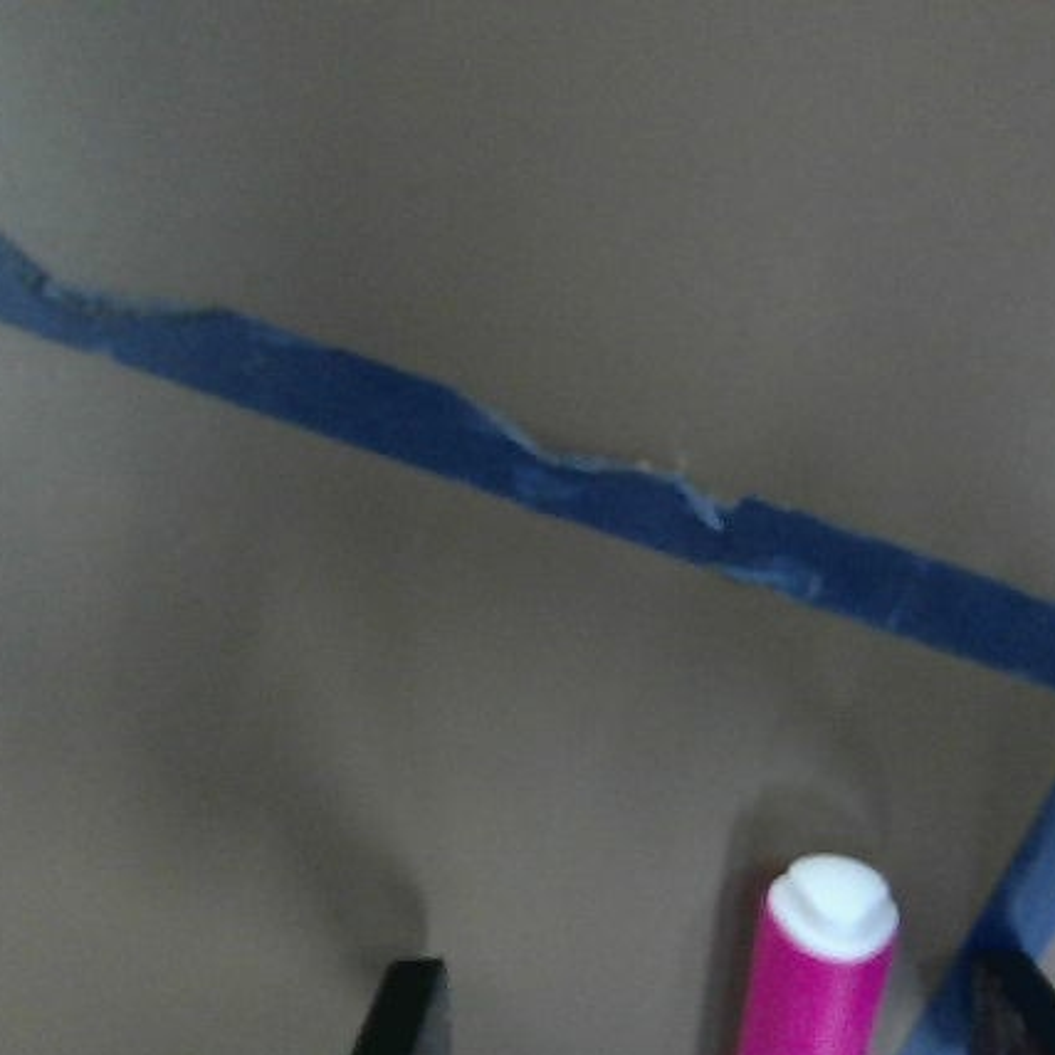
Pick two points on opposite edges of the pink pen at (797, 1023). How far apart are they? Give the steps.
True size ≈ 1.6 cm
Endpoints: (745, 1015), (871, 1036)
Apparent size = √((871 − 745)² + (1036 − 1015)²) = 128 px
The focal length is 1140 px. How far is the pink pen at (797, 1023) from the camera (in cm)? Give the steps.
Depth = focal length × true size ÷ apparent size = 1140 × 1.6 ÷ 128 = 14.2 cm
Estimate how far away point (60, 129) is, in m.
0.120
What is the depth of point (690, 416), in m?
0.125
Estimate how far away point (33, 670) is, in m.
0.146
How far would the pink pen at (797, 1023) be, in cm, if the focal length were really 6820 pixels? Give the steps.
Depth = focal length × true size ÷ apparent size = 6820 × 1.6 ÷ 128 = 85.2 cm
